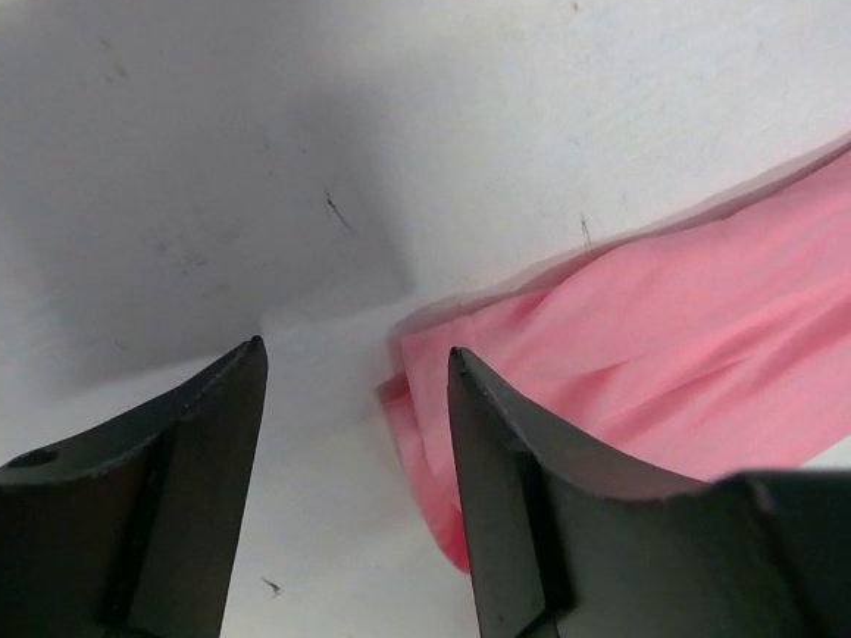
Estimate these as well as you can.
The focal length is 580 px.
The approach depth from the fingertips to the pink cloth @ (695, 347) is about 0.053 meters.
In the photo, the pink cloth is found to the right of the gripper.
